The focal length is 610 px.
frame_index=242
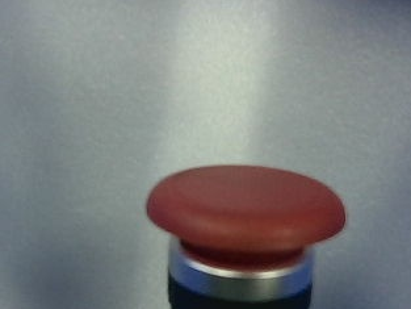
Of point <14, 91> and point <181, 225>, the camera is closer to point <181, 225>.
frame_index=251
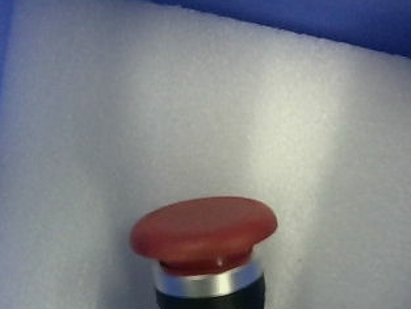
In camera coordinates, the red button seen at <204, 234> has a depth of 153mm.
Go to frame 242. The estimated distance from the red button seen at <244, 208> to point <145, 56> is 56mm.
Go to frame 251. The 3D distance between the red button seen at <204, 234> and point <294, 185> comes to 41mm.
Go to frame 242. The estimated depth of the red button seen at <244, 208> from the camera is 126mm.
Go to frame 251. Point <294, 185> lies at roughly 182mm from the camera.
